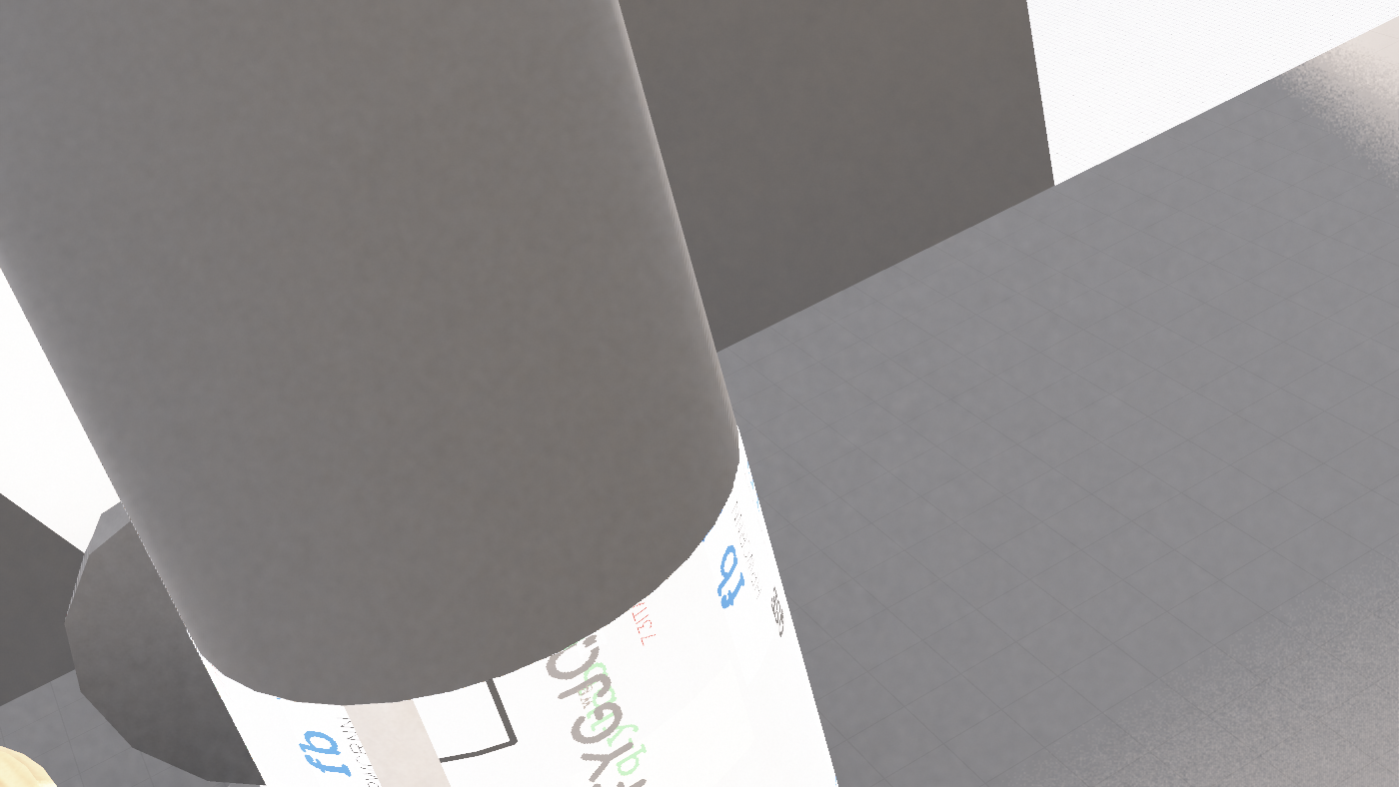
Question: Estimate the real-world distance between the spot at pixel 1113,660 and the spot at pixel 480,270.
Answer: 26.7 centimeters

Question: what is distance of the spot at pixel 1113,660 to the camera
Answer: 43.2 centimeters

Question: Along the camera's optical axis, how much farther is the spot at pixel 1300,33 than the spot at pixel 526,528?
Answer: 244.9 centimeters

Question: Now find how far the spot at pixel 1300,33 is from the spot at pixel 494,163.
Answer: 268.6 centimeters

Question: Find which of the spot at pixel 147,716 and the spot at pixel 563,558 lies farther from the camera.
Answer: The spot at pixel 147,716

